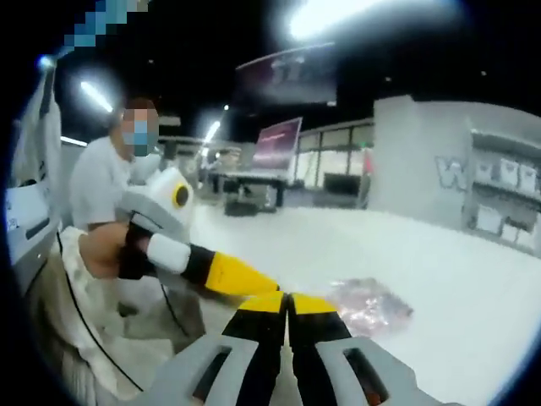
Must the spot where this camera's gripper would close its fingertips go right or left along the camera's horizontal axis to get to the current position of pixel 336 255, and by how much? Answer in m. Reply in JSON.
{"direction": "right", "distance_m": 0.085}

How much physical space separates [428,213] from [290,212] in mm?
2472

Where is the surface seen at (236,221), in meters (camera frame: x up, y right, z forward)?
(-0.029, -0.117, 0.450)

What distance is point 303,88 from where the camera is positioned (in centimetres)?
62.0

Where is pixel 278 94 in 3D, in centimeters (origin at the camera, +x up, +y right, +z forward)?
(51.7, -1.5, 68.2)

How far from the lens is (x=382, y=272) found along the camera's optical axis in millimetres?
233

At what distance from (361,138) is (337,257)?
12.172 ft

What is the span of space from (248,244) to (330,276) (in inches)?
5.94

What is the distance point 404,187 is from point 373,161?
764 mm

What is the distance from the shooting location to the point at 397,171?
7.958ft

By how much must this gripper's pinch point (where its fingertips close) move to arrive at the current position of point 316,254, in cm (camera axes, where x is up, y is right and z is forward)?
(-2.1, 4.8, 17.0)

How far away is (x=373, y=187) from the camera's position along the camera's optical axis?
2849 mm

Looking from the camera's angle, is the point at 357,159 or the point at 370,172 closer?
the point at 370,172

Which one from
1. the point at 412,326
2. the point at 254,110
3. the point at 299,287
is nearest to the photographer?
the point at 412,326

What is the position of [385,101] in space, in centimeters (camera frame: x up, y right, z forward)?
(197.3, 189.9, 243.0)

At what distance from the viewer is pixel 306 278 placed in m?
0.213

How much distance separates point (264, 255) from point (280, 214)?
35.5 cm

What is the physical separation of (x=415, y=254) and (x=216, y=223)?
470mm

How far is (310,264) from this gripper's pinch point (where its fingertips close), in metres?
0.134

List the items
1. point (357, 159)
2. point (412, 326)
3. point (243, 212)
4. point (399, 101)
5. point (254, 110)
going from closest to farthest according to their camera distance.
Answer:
1. point (412, 326)
2. point (243, 212)
3. point (254, 110)
4. point (399, 101)
5. point (357, 159)

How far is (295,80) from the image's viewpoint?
632 mm

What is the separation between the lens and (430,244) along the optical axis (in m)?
0.392

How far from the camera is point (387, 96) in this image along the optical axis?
2.377m

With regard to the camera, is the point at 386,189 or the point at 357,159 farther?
the point at 357,159

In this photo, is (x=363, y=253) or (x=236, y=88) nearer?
(x=363, y=253)

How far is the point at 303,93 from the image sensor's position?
0.626 metres

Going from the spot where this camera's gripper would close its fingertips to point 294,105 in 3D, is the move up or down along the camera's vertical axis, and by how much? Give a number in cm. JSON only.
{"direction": "up", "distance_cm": 49.2}
